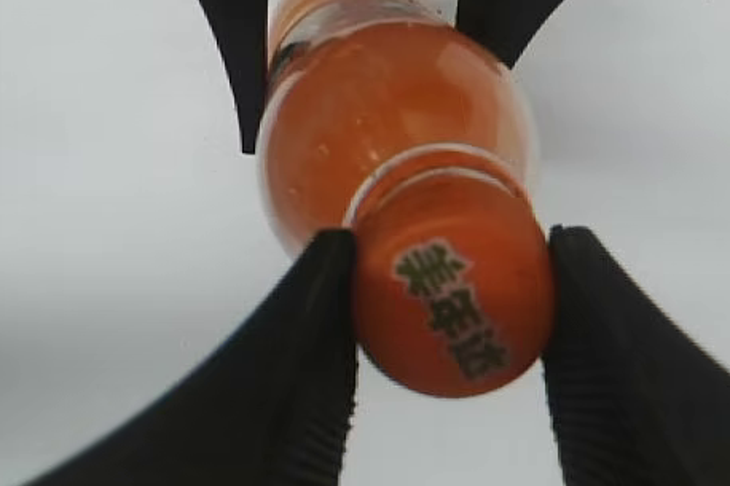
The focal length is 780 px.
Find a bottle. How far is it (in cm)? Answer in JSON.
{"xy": [397, 128], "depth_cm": 13.9}
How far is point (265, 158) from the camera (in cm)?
15.8
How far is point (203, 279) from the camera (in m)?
0.346
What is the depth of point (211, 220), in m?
0.341
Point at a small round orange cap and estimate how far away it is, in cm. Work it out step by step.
Location: (453, 293)
Endpoints: (454, 172), (454, 395)
Size in the image = 395 - 172 = 223 px
Physical size ≈ 3.1 cm
Depth = focal length × physical size / size in the image = 780 × 3.1 / 223 = 10.8 cm
